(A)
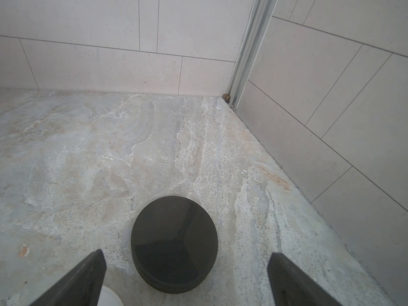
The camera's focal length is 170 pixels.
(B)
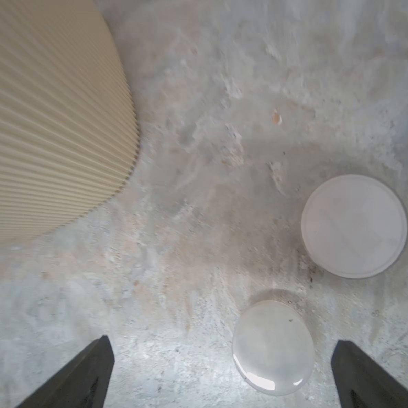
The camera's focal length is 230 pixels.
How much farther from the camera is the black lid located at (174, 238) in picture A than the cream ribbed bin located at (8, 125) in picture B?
62 mm.
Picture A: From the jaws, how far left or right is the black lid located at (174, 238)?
12 mm to the left.
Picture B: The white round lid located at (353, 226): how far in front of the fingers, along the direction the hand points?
83 mm.
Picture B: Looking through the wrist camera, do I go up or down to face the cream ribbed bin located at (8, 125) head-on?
Up.
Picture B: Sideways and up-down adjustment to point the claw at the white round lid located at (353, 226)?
93 mm to the right and 10 mm up.
